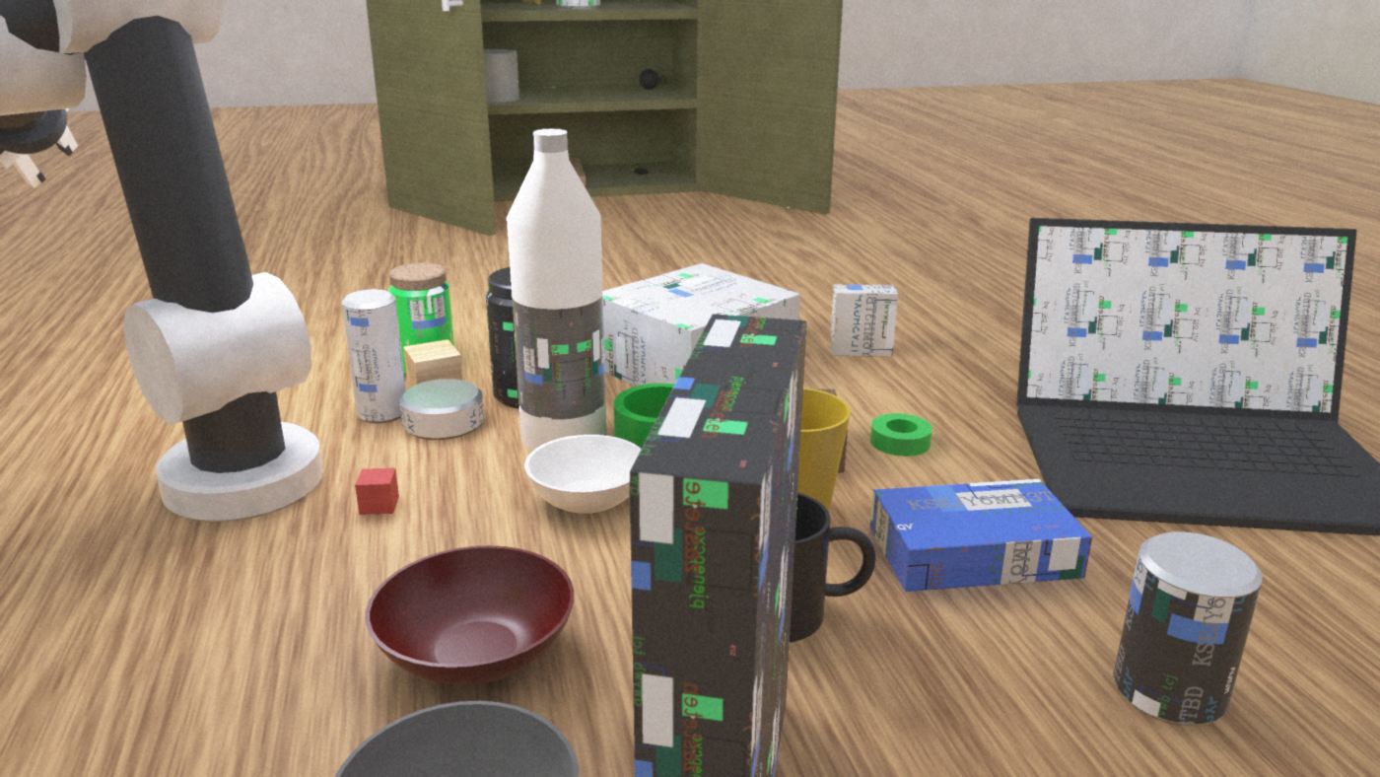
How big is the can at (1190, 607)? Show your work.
Physical size ≈ 12.6 cm
Edge pixels: (1162, 720), (1208, 536)
Size in pixels = √((1208 − 1162)² + (720 − 536)²) = 190 px
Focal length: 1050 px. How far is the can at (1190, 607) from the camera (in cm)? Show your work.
Distance = focal length × physical size ÷ size in pixels = 1050 × 12.6 ÷ 190 = 69.6 cm
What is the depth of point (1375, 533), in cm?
92.3
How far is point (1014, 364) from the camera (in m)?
1.281
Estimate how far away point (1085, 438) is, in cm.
106.9
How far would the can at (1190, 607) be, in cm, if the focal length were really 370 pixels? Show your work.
Distance = focal length × physical size ÷ size in pixels = 370 × 12.6 ÷ 190 = 24.5 cm
